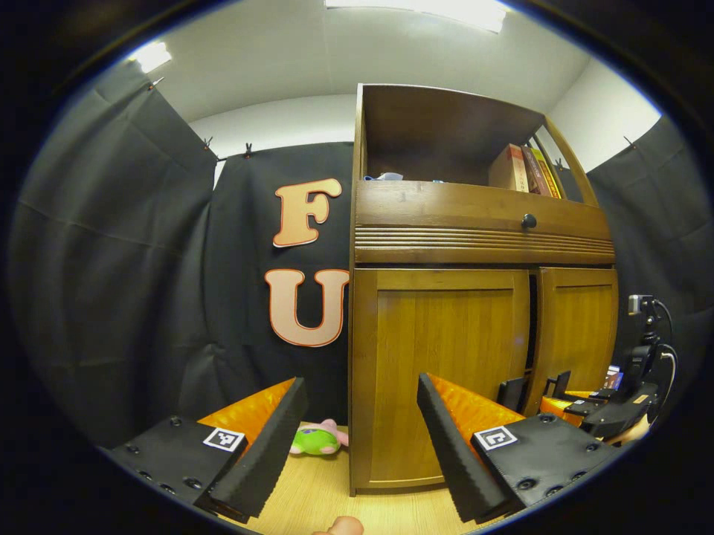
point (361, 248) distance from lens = 326 mm
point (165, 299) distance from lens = 567 mm
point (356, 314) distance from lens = 307 mm
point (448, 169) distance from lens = 765 mm
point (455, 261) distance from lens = 314 mm
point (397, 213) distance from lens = 336 mm
